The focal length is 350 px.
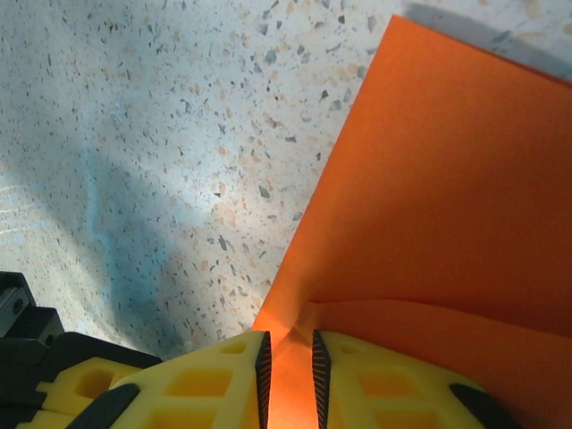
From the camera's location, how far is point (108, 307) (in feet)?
0.612

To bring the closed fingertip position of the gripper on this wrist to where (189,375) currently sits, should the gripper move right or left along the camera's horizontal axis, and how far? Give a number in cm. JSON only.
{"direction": "left", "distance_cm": 2.1}

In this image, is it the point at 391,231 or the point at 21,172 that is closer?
the point at 391,231

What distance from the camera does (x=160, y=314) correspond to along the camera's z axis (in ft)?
0.498

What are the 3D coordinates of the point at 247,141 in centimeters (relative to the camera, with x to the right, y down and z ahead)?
(-1.1, -2.2, 9.9)

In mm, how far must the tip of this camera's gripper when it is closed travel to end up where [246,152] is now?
55

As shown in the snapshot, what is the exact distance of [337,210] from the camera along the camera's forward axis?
80 mm

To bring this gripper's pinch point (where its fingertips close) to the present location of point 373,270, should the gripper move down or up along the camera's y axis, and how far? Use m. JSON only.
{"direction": "up", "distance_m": 0.023}

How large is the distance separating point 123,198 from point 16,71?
0.397 feet

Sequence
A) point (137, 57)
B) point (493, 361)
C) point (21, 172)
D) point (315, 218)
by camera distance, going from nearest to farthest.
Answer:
point (493, 361), point (315, 218), point (137, 57), point (21, 172)

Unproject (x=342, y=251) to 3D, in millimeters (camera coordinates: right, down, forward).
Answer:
(13, 8, 81)

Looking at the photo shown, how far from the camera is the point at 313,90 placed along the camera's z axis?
0.082 m

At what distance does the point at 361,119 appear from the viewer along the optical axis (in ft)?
0.242

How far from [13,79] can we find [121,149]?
12.1 cm

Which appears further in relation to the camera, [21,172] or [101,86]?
[21,172]

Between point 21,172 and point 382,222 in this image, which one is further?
point 21,172

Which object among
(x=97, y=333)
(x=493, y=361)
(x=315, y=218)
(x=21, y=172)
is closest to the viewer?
(x=493, y=361)

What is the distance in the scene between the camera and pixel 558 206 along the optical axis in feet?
0.180

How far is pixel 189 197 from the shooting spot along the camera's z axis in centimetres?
12.0

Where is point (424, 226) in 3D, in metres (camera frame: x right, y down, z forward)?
(0.027, 0.002, 0.068)

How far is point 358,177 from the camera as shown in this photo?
0.247ft

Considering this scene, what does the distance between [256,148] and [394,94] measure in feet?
0.137

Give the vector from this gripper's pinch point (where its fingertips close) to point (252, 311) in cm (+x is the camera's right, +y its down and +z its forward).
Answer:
(-1.3, -0.4, 2.0)

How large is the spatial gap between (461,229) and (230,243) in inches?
2.78

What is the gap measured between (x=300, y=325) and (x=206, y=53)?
0.082m

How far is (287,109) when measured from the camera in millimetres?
88
